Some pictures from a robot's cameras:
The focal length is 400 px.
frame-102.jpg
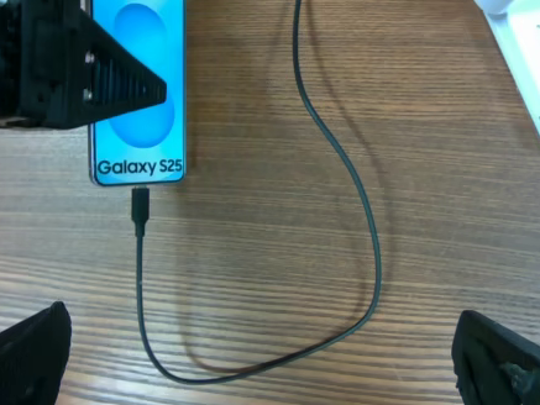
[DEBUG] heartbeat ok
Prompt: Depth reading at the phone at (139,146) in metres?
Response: About 0.269 m.

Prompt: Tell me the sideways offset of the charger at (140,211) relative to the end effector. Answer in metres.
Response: Left: 0.090 m.

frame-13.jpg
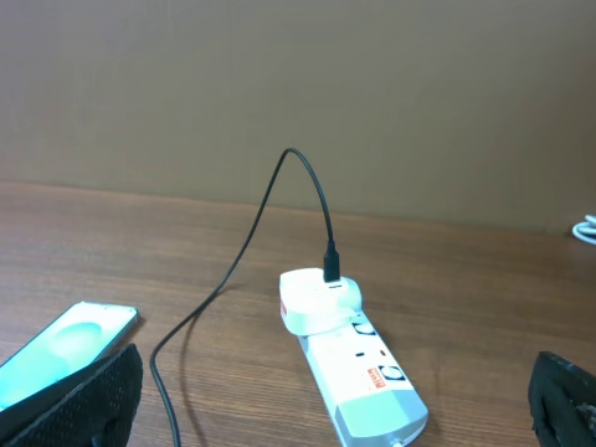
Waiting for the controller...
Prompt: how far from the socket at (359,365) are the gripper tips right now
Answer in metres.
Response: About 0.235 m.

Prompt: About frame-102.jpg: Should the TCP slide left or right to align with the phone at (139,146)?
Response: Left.

